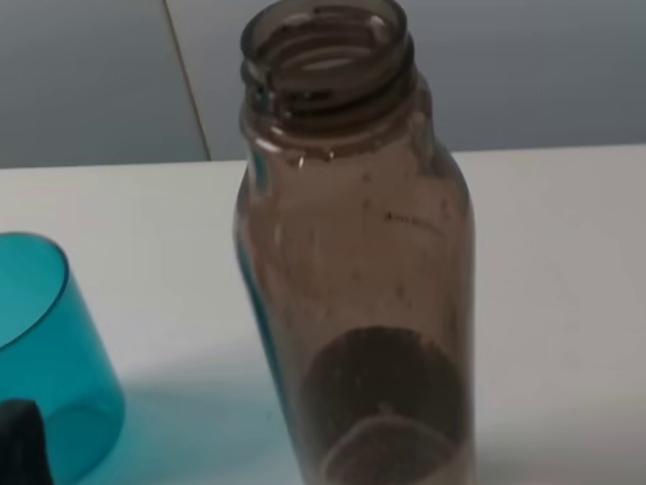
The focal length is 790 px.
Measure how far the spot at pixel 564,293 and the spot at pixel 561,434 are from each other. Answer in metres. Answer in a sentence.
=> I'd say 0.078 m.
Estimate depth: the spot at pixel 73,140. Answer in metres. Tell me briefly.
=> Depth: 0.674 m.
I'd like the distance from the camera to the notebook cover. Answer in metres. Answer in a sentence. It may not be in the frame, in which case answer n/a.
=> n/a
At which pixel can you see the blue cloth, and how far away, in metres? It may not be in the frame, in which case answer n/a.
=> n/a
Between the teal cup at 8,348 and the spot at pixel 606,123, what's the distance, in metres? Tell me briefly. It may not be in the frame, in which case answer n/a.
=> ~0.470 m
